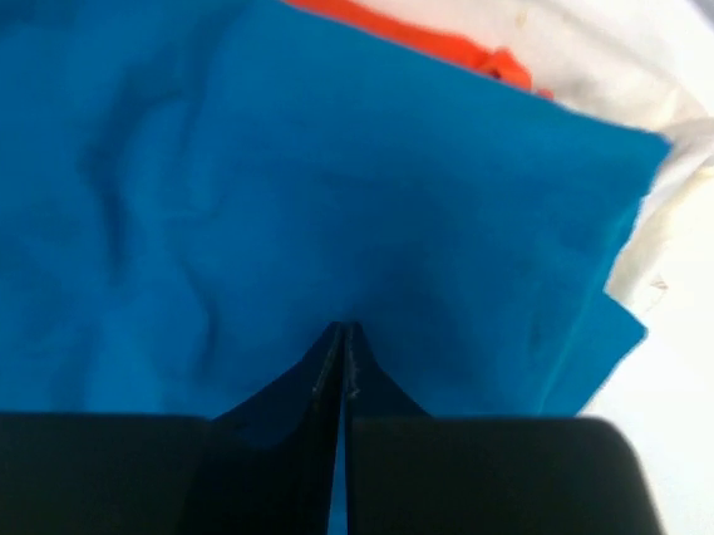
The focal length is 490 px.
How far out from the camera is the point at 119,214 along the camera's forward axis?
0.153m

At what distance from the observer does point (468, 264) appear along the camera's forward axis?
0.156m

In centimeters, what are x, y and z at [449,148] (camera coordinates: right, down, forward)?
(2.9, -3.7, 15.2)

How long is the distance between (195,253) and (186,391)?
4.4cm

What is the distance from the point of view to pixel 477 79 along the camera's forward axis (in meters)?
0.149

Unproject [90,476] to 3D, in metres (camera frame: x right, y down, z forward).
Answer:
(-0.017, 0.014, 0.031)

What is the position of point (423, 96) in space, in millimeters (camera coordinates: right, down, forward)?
(20, -52, 151)

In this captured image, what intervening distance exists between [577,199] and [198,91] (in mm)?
121

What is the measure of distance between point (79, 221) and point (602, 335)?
0.591 feet

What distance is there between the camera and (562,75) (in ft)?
0.659

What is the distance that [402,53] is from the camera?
15.0 centimetres

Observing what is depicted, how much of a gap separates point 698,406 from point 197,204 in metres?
0.257

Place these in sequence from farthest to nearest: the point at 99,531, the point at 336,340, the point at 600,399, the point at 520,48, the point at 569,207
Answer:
1. the point at 600,399
2. the point at 520,48
3. the point at 569,207
4. the point at 336,340
5. the point at 99,531

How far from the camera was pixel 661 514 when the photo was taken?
0.248m

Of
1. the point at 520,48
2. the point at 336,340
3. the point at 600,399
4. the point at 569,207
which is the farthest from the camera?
the point at 600,399

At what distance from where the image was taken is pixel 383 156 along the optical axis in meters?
0.154

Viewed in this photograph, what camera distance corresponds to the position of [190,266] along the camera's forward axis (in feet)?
0.511

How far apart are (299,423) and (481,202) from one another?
0.101m

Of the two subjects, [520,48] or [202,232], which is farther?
[520,48]

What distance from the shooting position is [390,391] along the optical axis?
9.3 cm

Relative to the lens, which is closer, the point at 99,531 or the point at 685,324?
the point at 99,531

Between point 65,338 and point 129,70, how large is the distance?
3.36 inches

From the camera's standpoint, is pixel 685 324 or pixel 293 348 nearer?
pixel 293 348
